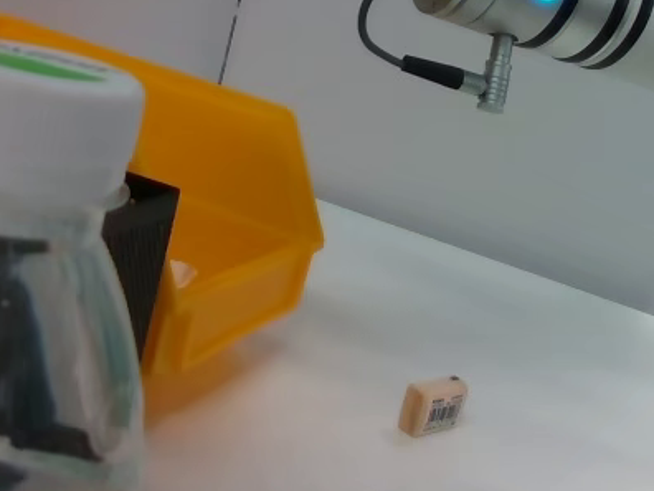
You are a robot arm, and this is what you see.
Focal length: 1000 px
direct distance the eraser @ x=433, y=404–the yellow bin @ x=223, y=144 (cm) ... 16.6
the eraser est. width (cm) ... 3.3
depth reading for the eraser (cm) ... 46.3
